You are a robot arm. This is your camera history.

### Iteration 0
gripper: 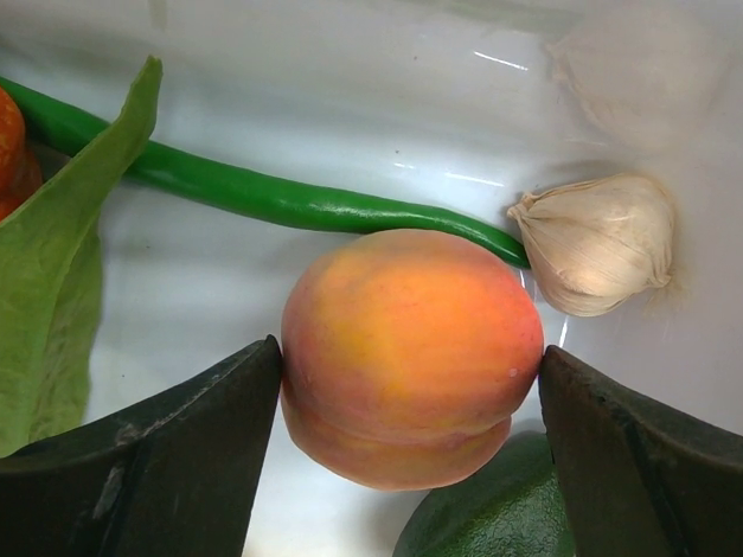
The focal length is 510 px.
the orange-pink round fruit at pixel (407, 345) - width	6.4 centimeters.
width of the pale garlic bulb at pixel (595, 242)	4.6 centimeters.
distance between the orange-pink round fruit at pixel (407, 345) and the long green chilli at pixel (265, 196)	7.7 centimeters.
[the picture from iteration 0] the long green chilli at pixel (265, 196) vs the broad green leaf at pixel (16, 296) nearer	The broad green leaf.

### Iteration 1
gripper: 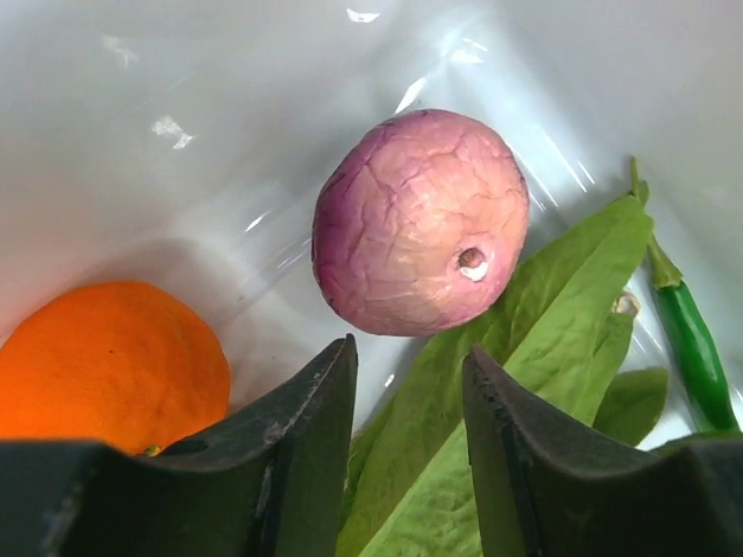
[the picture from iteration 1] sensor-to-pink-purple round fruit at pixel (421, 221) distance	13.8 centimeters.
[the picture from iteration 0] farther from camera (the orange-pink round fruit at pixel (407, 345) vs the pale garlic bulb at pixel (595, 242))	The pale garlic bulb.
